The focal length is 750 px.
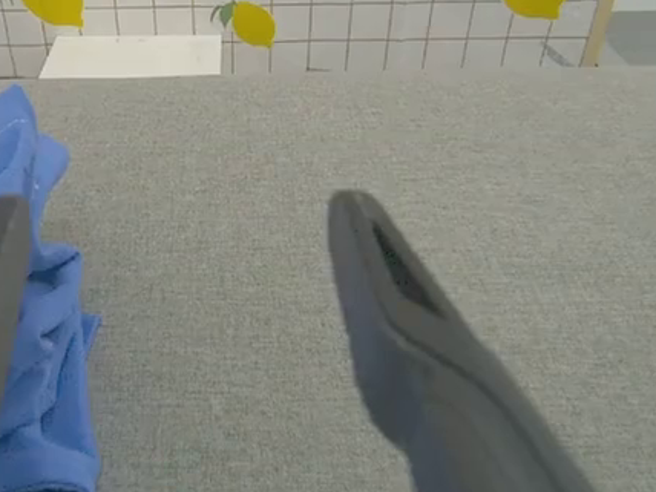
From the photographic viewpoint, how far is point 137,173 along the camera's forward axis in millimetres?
353

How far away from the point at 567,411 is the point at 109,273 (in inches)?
6.62

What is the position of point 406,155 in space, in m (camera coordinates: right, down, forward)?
(0.036, -0.044, 0.379)

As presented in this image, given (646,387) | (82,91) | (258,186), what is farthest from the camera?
(82,91)

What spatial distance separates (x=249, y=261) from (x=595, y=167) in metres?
0.17

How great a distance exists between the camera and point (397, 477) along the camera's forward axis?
24.6 centimetres

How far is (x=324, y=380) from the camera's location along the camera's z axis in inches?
10.64

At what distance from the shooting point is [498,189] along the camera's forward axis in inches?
14.22

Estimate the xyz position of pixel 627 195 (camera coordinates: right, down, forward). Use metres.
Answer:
(0.126, -0.023, 0.364)

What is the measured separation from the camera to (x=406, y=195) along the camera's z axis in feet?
1.16

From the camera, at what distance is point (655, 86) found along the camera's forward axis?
0.45 metres

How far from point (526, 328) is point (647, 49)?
3.132 ft

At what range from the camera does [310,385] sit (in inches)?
10.53

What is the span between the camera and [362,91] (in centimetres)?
42.8

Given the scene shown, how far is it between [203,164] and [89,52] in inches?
22.76

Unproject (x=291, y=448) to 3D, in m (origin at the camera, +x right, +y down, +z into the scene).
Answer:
(-0.012, 0.063, 0.249)

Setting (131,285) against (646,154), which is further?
(646,154)

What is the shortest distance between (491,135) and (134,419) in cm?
23.3

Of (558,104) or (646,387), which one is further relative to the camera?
(558,104)

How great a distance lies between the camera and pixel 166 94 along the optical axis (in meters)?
0.42

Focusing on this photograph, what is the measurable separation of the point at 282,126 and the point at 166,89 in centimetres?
7.7

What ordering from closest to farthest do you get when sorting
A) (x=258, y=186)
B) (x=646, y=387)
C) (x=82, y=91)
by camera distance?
1. (x=646, y=387)
2. (x=258, y=186)
3. (x=82, y=91)
